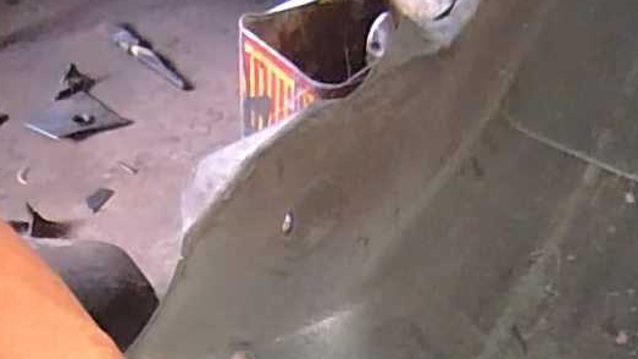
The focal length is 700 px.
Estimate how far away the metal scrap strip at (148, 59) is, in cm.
88.4
